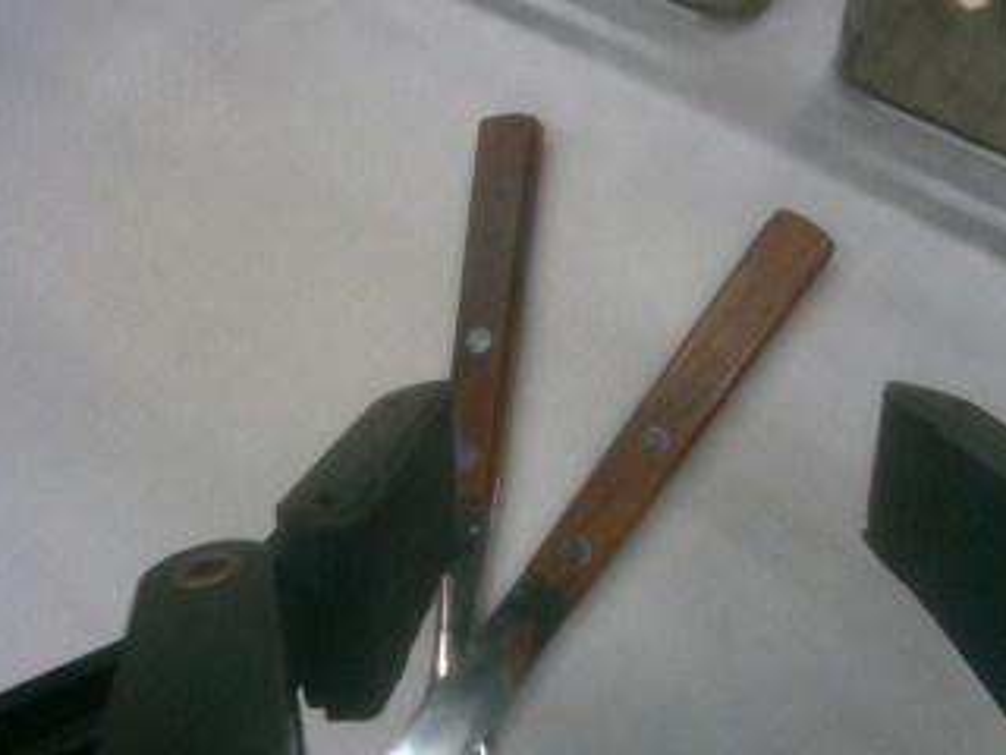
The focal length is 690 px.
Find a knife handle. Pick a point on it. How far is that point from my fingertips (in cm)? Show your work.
Where the fingertips would meet: at (656, 417), depth ≈ 11.2 cm
Knife handle: at (787, 259), depth ≈ 15.1 cm
Ahead = object depth - fingertip depth = 15.1 - 11.2 = 3.9 cm
Right of the fingertips ≈ 3.2 cm
Down from the fingertips ≈ -3.3 cm
Total distance = √(ahead² + right² + down²) = √(3.9² + 3.2² + (-3.3)²) = 6.0 cm
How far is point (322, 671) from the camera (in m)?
0.069
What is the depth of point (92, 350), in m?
0.183
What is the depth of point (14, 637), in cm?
16.3
